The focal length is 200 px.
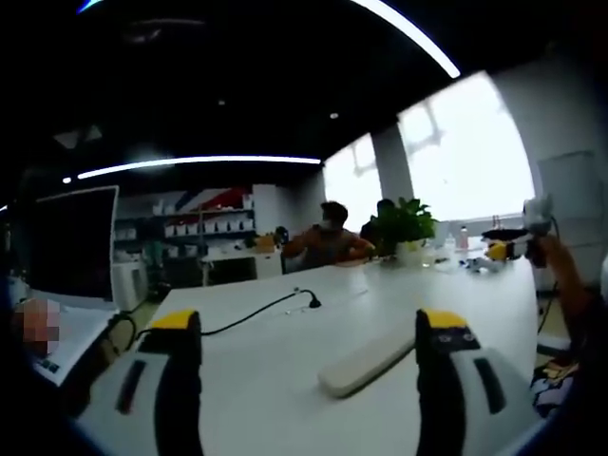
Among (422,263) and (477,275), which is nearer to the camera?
(477,275)

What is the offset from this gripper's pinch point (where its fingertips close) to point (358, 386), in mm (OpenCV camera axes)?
(71, 175, 77)

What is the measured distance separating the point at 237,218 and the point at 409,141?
4.232 metres

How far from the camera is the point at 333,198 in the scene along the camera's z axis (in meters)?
4.297

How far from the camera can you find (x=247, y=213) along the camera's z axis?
4.999 m

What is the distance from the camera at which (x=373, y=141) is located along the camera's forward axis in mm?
3086

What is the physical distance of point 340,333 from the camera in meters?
0.388

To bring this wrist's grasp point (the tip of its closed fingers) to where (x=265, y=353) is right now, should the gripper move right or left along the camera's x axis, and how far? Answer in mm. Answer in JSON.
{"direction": "left", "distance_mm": 85}

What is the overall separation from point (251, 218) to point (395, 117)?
13.331ft

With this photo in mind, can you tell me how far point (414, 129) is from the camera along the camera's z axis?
2.346 metres

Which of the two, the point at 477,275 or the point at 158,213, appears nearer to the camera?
the point at 477,275

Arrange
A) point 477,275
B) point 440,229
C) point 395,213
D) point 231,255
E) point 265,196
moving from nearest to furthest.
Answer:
point 477,275, point 395,213, point 440,229, point 231,255, point 265,196

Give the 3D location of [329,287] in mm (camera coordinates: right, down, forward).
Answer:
(80, 261, 789)

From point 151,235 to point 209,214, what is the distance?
165.3 centimetres

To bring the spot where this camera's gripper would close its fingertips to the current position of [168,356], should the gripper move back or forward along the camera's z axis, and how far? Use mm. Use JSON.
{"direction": "back", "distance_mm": 71}

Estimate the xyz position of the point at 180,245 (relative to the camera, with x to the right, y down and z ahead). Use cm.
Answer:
(-313.0, 51.9, 407.6)

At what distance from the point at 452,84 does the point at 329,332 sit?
2.980 metres

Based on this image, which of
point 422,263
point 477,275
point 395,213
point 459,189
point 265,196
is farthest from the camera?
point 265,196

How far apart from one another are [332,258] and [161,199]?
472.4 cm

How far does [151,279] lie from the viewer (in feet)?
9.558

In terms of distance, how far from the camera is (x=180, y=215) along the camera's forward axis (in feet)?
13.751

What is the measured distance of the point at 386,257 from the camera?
1.263 metres

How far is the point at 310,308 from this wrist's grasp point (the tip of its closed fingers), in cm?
49.6

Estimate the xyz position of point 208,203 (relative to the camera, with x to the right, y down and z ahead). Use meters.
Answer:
(-2.582, -0.522, 4.584)

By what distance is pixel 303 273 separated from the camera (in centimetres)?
114.5

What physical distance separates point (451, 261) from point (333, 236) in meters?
0.872
